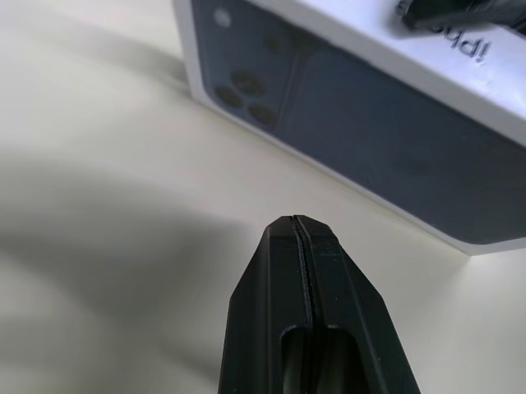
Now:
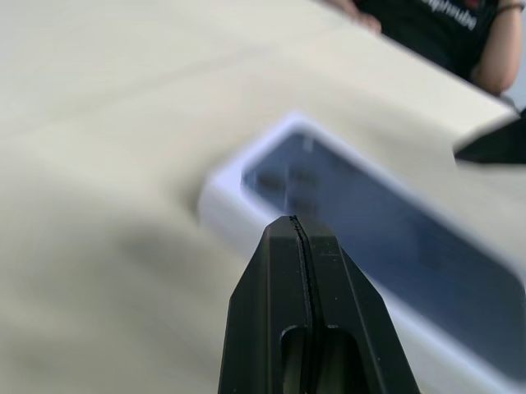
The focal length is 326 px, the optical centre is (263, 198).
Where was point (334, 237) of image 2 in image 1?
on the gripper
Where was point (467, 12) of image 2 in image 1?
out of view
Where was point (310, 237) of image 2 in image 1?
on the gripper
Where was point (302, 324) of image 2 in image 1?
on the gripper
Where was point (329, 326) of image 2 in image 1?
on the gripper
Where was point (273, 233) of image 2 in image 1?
on the gripper
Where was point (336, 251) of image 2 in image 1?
on the gripper
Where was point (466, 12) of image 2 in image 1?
out of view
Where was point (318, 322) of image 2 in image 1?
on the gripper
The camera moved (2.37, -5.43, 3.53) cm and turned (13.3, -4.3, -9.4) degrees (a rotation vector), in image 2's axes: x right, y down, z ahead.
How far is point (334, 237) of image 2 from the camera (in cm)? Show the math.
In image 1: it moves with the camera, so can't triangulate
Depth ≈ 7.5 cm
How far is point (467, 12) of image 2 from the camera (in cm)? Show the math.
In image 1: out of view, so can't triangulate
Depth ≈ 94.1 cm
